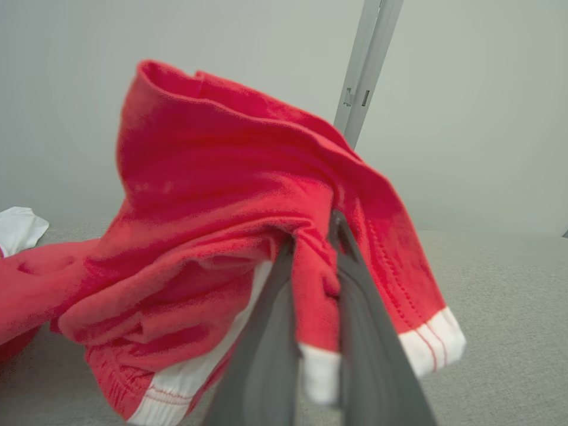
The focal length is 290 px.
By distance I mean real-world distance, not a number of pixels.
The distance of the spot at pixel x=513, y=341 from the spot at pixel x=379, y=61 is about 513 millimetres.
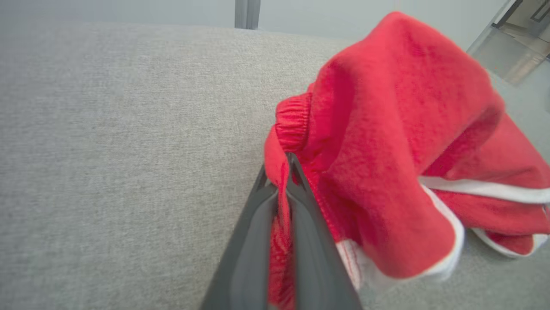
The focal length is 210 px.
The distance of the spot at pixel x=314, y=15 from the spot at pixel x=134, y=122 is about 660 millimetres.
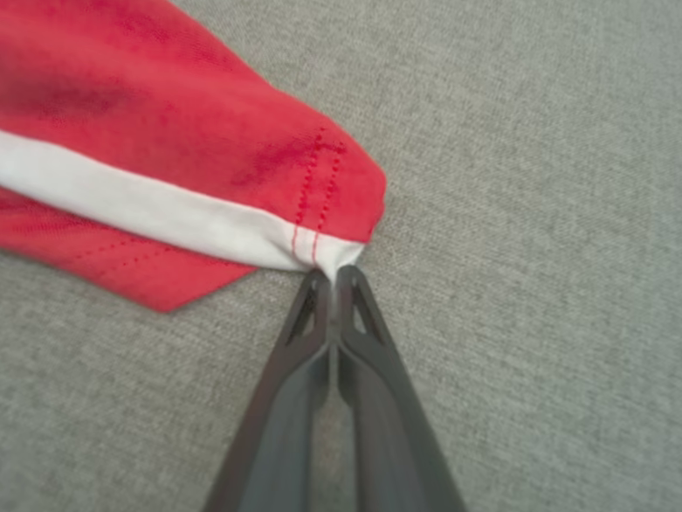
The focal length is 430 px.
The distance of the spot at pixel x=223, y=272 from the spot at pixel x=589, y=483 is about 94 millimetres.
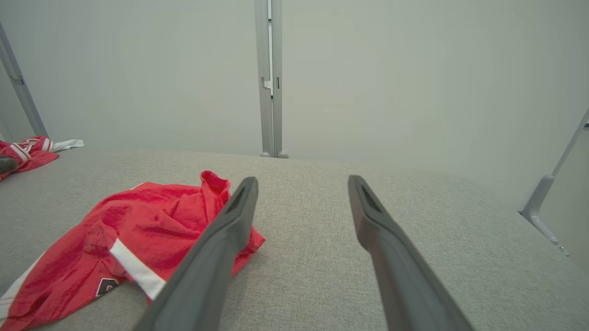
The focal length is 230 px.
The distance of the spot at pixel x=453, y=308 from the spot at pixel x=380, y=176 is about 406 millimetres.
